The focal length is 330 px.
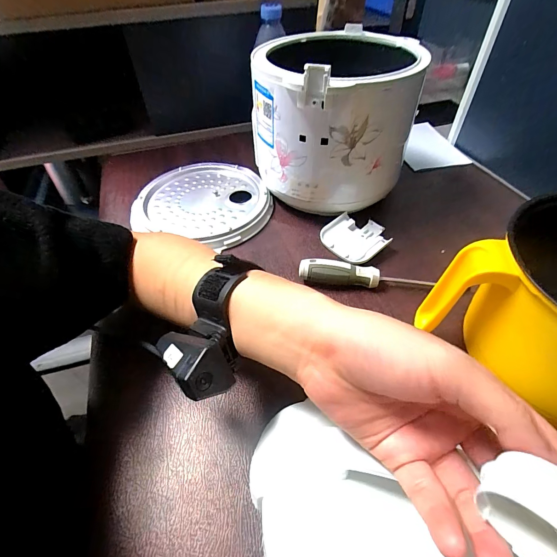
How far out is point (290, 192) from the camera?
0.44 metres

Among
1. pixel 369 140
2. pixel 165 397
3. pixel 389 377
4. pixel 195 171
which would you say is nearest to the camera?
pixel 389 377

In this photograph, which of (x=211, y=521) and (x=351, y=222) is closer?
(x=211, y=521)

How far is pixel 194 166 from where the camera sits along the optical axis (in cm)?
53.8

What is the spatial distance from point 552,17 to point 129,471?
29.37 inches

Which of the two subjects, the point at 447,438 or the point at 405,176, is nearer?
the point at 447,438

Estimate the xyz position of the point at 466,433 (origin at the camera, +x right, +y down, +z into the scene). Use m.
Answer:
(0.098, 0.081, 0.174)

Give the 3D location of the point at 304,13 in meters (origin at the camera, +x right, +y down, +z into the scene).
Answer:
(0.044, -0.448, 0.563)

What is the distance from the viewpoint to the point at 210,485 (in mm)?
253

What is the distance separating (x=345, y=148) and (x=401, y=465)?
31.8cm

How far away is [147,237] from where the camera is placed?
308 mm

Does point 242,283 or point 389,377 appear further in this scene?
point 242,283

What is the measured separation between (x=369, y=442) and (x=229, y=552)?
0.14 meters

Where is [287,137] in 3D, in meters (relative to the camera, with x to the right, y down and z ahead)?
(0.011, -0.162, 0.383)

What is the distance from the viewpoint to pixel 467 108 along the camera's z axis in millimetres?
568

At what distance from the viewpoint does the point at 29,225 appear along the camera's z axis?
0.781 ft

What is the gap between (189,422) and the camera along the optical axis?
0.28m

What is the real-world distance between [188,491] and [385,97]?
1.316 feet

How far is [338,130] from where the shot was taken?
0.36m

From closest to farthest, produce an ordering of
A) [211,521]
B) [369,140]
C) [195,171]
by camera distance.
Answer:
1. [211,521]
2. [369,140]
3. [195,171]

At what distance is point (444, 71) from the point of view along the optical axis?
782 mm

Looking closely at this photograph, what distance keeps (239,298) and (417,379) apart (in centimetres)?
11.8

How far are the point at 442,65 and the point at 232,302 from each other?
85.7cm
